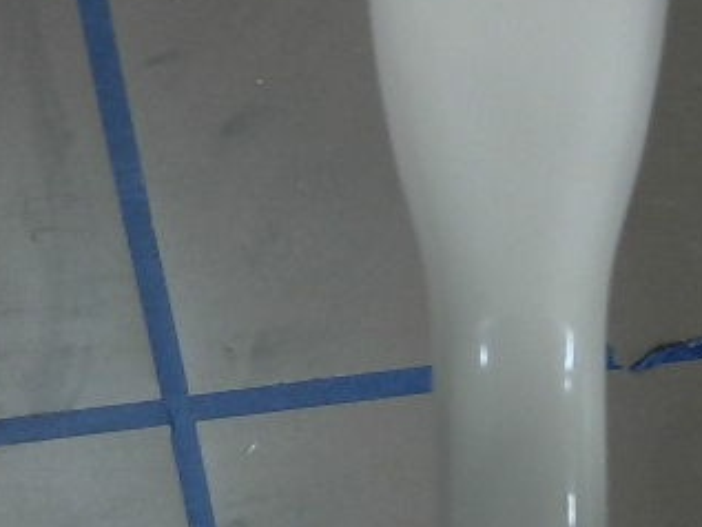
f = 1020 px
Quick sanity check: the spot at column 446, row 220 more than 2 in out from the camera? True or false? True
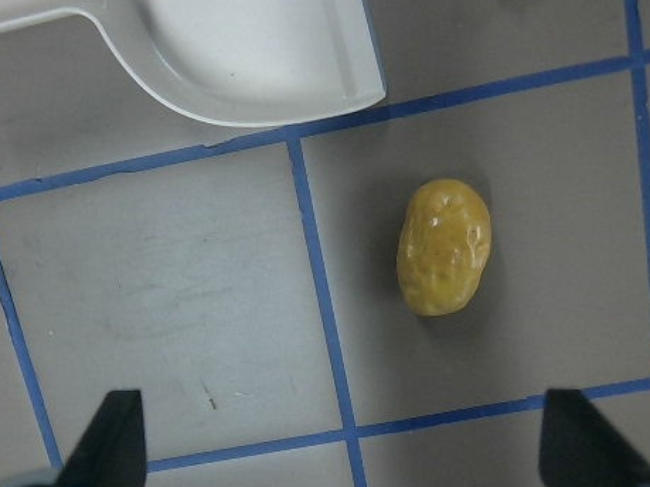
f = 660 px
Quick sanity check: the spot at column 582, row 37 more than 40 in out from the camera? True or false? False
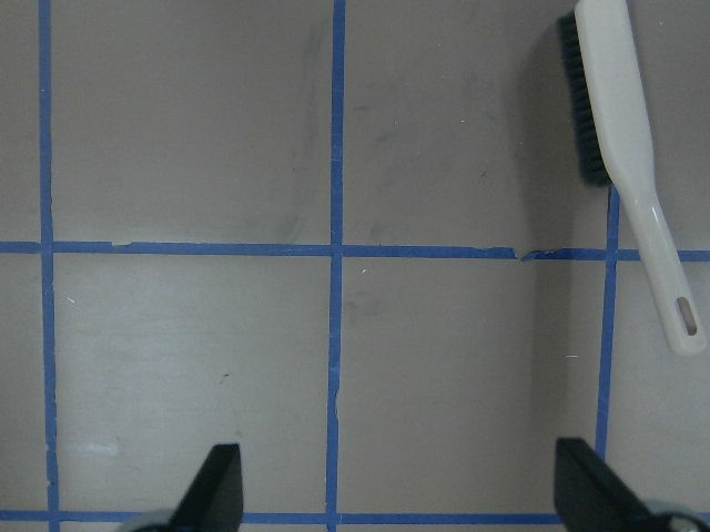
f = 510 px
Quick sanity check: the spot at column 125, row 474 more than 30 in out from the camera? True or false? False
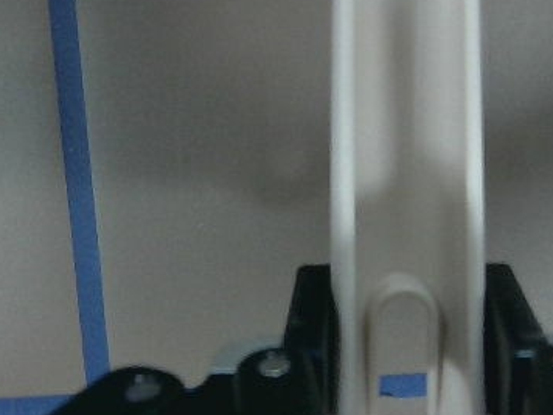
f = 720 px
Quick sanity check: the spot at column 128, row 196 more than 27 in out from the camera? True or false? False
